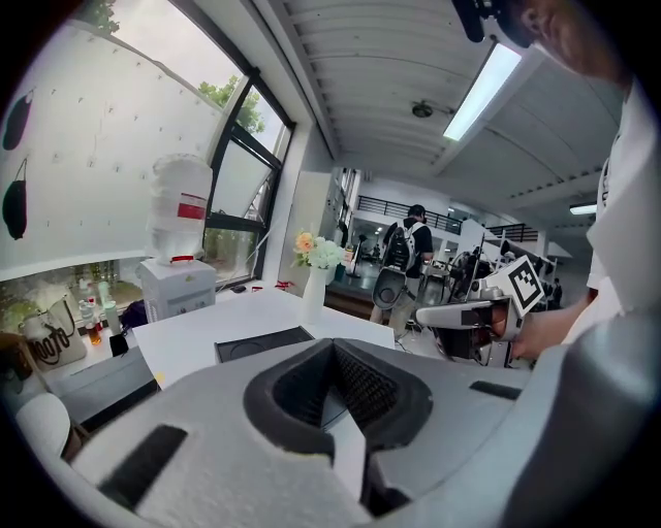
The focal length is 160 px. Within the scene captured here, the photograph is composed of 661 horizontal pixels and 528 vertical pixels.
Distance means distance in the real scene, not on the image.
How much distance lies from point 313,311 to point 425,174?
319.4 cm

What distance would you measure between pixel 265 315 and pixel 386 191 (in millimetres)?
5160

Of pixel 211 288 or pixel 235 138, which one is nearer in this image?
pixel 211 288

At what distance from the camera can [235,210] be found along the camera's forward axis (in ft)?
5.113

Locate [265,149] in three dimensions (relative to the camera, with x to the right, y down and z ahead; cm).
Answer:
(-72.9, -129.6, 147.5)

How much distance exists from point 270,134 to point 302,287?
2035mm

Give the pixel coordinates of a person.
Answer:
(418, 236)

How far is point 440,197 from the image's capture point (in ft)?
13.705

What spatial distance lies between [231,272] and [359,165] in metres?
2.927

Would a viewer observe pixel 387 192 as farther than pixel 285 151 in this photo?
Yes

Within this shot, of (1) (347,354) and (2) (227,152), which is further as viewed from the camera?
(2) (227,152)

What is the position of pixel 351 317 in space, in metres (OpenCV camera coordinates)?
(0.109, 0.276, 0.753)

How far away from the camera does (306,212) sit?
1.816 meters

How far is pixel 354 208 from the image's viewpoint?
489.0cm

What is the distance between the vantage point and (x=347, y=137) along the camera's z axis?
7.608 ft

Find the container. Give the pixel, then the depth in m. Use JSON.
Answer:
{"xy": [262, 342], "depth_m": 0.348}

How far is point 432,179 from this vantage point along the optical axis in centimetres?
242.4

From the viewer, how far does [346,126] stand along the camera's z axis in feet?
6.639

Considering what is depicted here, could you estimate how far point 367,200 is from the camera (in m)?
4.775
